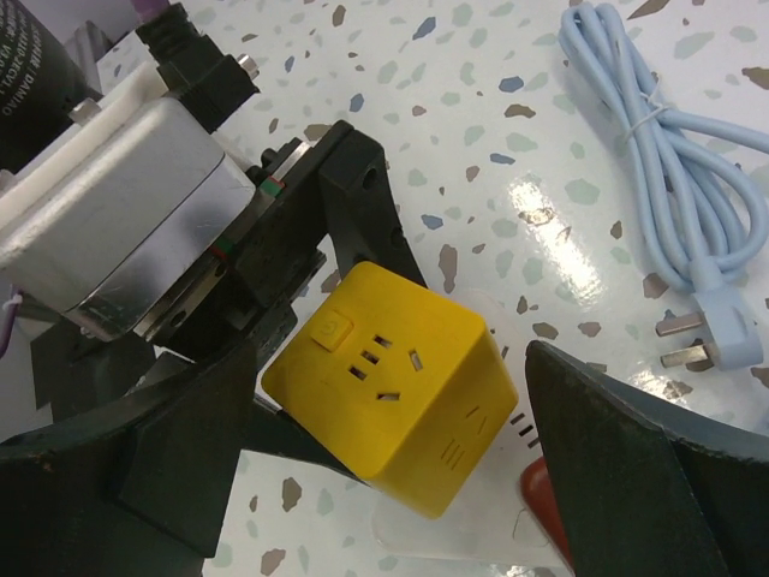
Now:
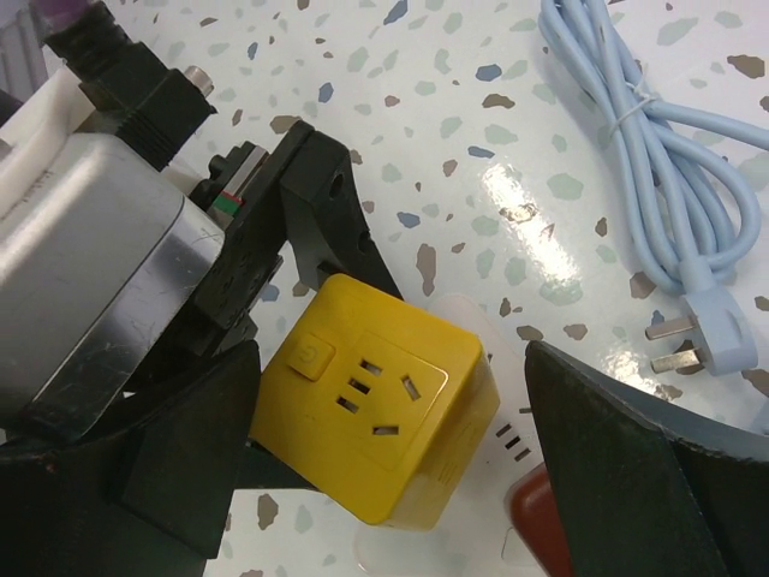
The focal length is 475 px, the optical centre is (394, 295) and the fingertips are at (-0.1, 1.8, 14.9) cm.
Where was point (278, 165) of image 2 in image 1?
[317, 157]
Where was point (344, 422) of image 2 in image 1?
[353, 388]
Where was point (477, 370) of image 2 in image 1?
[481, 350]
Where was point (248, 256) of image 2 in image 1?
[287, 237]
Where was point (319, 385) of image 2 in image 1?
[335, 355]
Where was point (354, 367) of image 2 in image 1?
[368, 341]
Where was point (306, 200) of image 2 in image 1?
[341, 188]
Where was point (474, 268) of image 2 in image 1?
[493, 268]
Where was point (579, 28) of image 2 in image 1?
[597, 42]
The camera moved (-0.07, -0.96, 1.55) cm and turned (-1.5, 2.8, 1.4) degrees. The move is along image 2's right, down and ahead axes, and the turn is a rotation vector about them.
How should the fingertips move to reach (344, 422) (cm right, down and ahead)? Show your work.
Same point in image 1: (353, 388)
Lens distortion: small
Corrected for the turn = (353, 388) rotated by (1.5, -2.8, -1.4) degrees = (332, 377)
Parallax in y = 377 - 422 = -45 px
Pixels from centre = 377 - 295 = 82 px
Depth = (focal length * move down - pixels from centre * move ahead) / parallax = (475 * (-0.96) - 82 * 1.55) / (-45) = (-456 - 127.1) / (-45) = -583.1 / (-45) = 13.0 cm
Right of the camera = (x - centre x) * depth / focal length = (344 - 394) * 13.0 / 475 = -1.4 cm
Down from the camera = (y - centre y) * depth / focal length = (422 - 295) * 13.0 / 475 = 3.5 cm
From the fingertips = (right, down, depth) - fingertips = (-1.4, 3.5, 13.0) - (-0.1, 1.8, 14.9) = (-1.3, 1.7, -1.9) cm
Between the fingers? maybe
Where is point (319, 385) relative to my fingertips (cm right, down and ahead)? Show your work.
Same point in image 1: (335, 355)
Lens distortion: small
Corrected for the turn = (335, 355) rotated by (1.5, -2.8, -1.4) degrees = (313, 345)
Parallax in y = 345 - 385 = -40 px
Pixels from centre = 345 - 295 = 50 px
Depth = (focal length * move down - pixels from centre * move ahead) / parallax = (475 * (-0.96) - 50 * 1.55) / (-40) = (-456 - 77.5) / (-40) = -533.5 / (-40) = 13.3 cm
Right of the camera = (x - centre x) * depth / focal length = (319 - 394) * 13.3 / 475 = -2.1 cm
Down from the camera = (y - centre y) * depth / focal length = (385 - 295) * 13.3 / 475 = 2.5 cm
From the fingertips = (right, down, depth) - fingertips = (-2.1, 2.5, 13.3) - (-0.1, 1.8, 14.9) = (-2.0, 0.7, -1.6) cm
Between the fingers? yes
